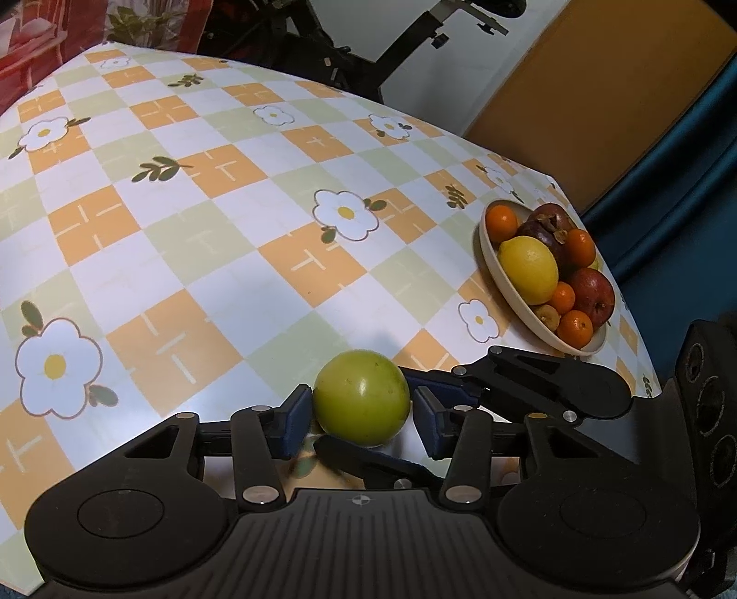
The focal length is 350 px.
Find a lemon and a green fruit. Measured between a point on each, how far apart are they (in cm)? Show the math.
Lemon: pixel (528, 269), depth: about 25.2 cm
Green fruit: pixel (361, 396), depth: about 13.4 cm
Gap across the image: about 14.8 cm
Depth gap = 25.2 - 13.4 = 11.8 cm
Distance = sqrt(gap across the image^2 + depth gap^2) = sqrt(14.8^2 + 11.8^2) = 18.9 cm
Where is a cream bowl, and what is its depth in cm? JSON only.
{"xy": [488, 251], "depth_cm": 27.6}
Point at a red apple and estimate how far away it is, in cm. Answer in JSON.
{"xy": [592, 294], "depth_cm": 28.2}
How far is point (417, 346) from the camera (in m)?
0.221
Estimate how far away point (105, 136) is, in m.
0.197
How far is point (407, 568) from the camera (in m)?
0.043
